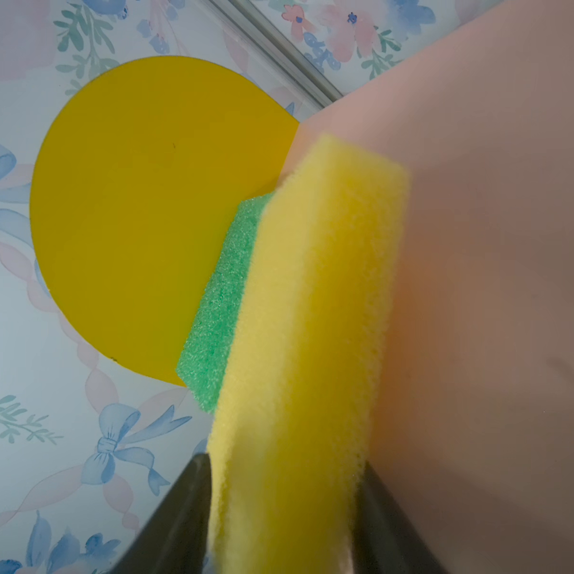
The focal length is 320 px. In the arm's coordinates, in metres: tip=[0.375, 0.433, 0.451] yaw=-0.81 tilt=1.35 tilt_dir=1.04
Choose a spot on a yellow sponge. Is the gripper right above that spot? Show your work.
Yellow sponge: at (293, 415)
Spot straight below the gripper: (273, 470)
Offset right in the image ≈ 0.024 m
Offset up in the image ≈ 0.005 m
Image right, in the arm's axes = (cos(yaw), sin(yaw)) = (cos(-0.81), sin(-0.81)) = (0.689, -0.724)
Image up, in the arm's axes = (-sin(yaw), cos(yaw)) = (0.724, 0.689)
Move = offset right × image right + offset up × image up = 0.024 × (0.689, -0.724) + 0.005 × (0.724, 0.689) = (0.020, -0.014) m
Goal = tip + move = (0.375, 0.433) + (0.020, -0.014) = (0.395, 0.419) m
Distance to move = √(0.020² + (-0.014)²) = 0.024 m
Lined up (within 0.02 m)? 0.024 ≥ 0.02, so no
